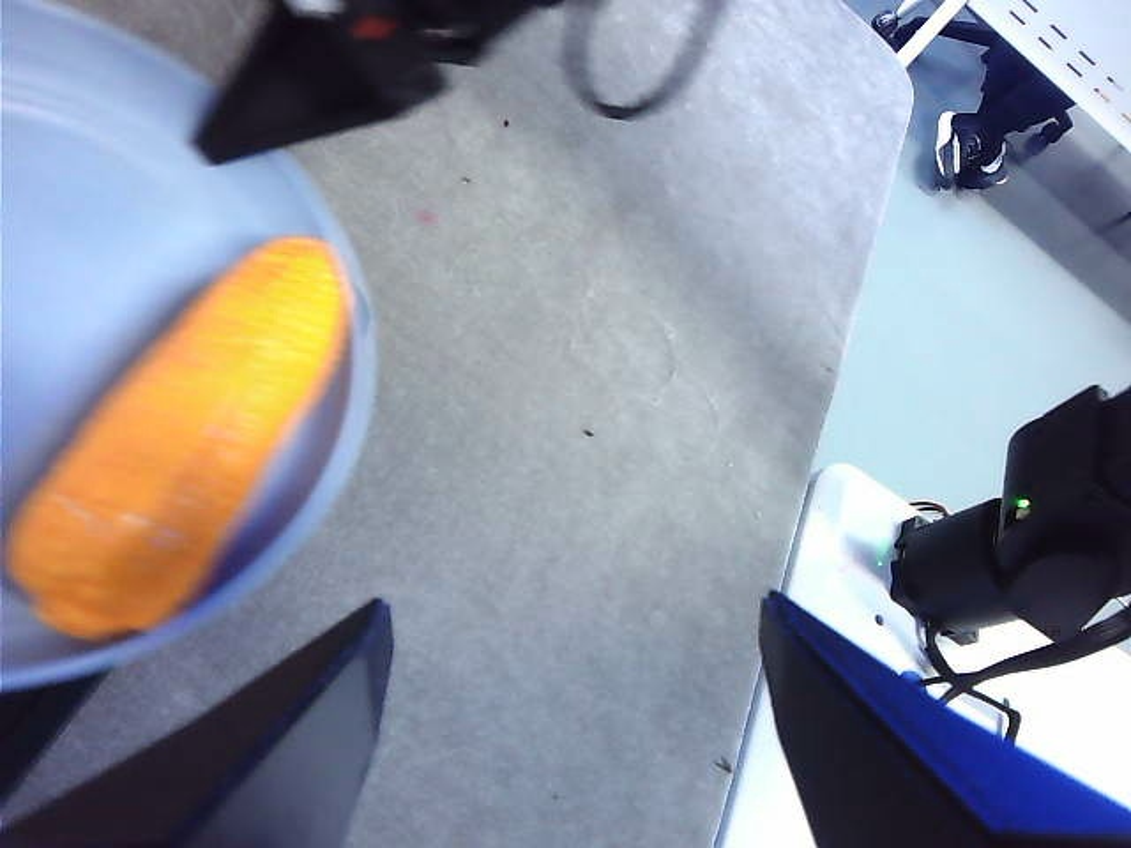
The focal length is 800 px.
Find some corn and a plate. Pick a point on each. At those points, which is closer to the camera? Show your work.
Corn: at (177, 469), depth: about 24.8 cm
Plate: at (106, 212), depth: about 29.9 cm
Compare the depths: 24.8 < 29.9
Answer: corn
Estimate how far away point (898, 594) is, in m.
0.43
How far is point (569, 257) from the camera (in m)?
0.43
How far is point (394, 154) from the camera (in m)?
0.41
